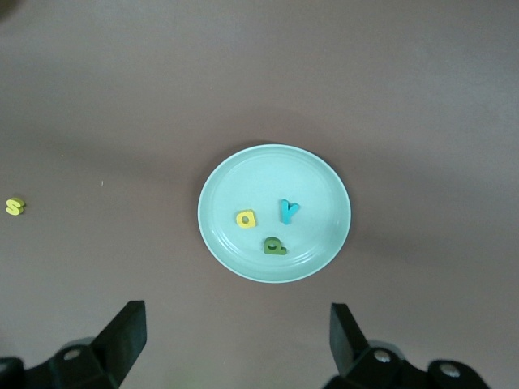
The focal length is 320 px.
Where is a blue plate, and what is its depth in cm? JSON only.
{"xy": [262, 176], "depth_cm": 40.6}
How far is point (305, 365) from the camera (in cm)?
52.7
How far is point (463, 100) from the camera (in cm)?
36.7
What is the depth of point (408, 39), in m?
0.348
